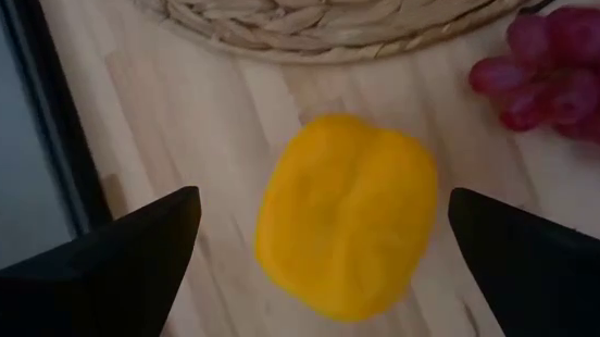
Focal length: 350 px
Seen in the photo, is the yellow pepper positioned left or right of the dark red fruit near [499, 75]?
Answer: left
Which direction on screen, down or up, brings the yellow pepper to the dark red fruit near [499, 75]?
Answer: up
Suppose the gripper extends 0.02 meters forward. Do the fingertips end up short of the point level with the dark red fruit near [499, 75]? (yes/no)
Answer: yes
